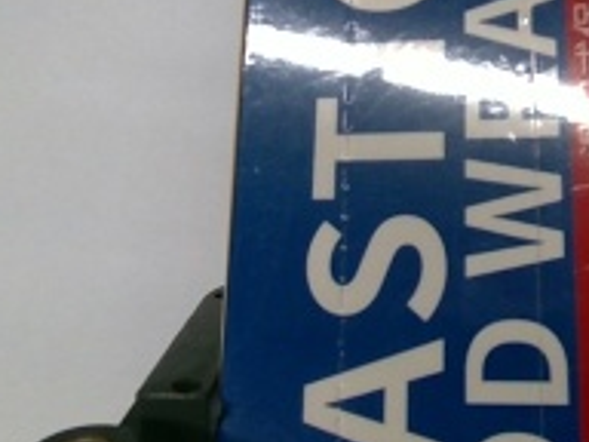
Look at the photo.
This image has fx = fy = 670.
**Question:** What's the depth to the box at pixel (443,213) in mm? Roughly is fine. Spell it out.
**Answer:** seventy-three millimetres

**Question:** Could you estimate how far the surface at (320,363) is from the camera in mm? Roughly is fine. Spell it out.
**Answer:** seventy-three millimetres

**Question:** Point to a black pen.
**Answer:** not in view

